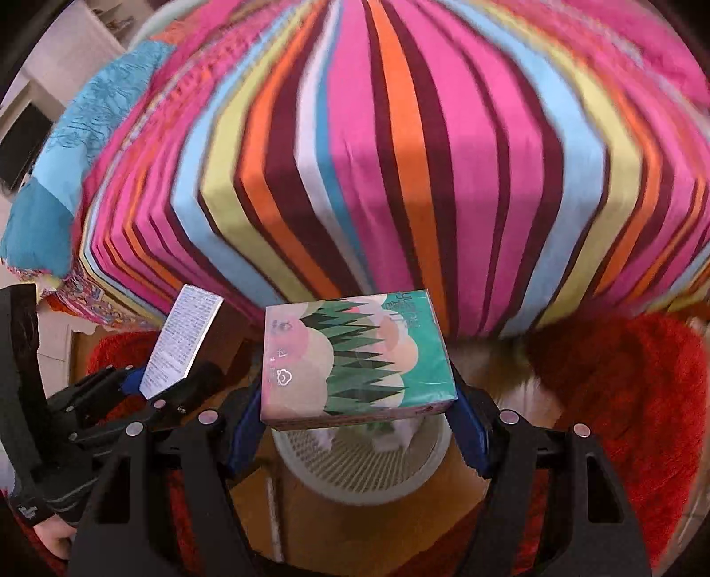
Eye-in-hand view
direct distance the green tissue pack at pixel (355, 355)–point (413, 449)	38.1 cm
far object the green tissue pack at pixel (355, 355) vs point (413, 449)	Point (413, 449)
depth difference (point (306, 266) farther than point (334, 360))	11.5 cm
